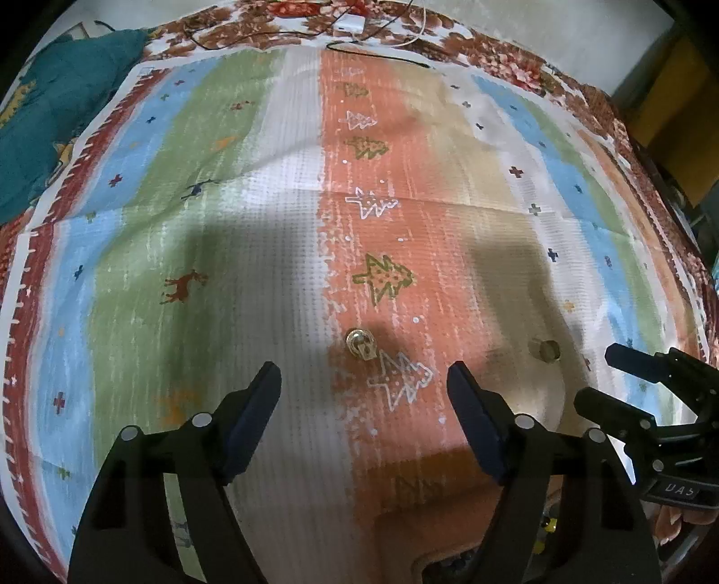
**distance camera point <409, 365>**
About 0.170m.

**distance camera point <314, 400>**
About 0.150m.

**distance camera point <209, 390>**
About 0.139m.

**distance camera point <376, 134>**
About 0.254m.

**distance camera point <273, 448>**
About 0.133m.

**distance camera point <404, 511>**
About 0.132m.

